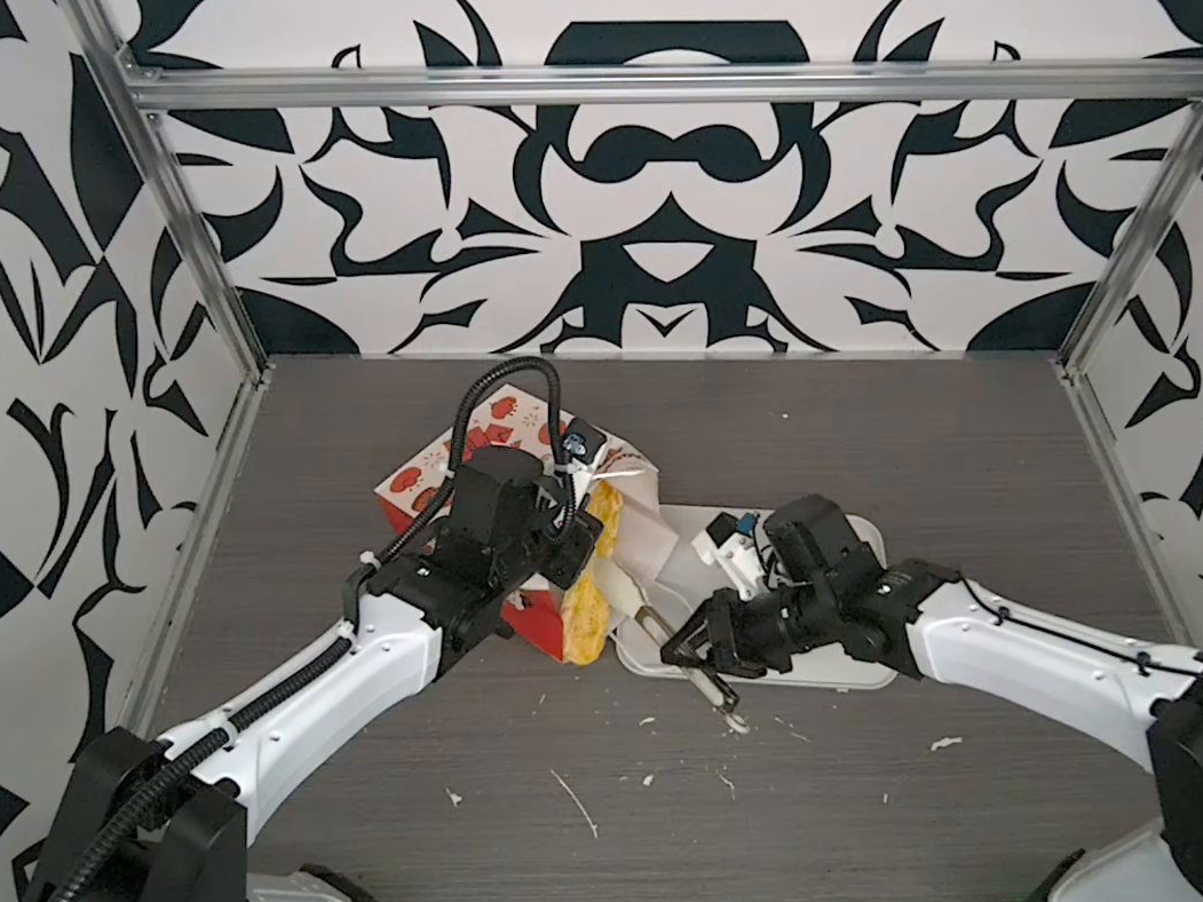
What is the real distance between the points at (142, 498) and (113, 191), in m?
0.36
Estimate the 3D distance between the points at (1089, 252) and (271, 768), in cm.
114.7
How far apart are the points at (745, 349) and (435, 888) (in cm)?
79.5
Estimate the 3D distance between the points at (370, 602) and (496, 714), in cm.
36.9
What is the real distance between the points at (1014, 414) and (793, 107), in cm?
53.6
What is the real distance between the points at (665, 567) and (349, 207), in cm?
59.8
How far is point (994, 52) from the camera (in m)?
0.94
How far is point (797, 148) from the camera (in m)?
1.04
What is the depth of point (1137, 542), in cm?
108.2
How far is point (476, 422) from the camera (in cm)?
101.6
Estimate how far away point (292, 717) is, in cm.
48.6
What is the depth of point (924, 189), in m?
1.08
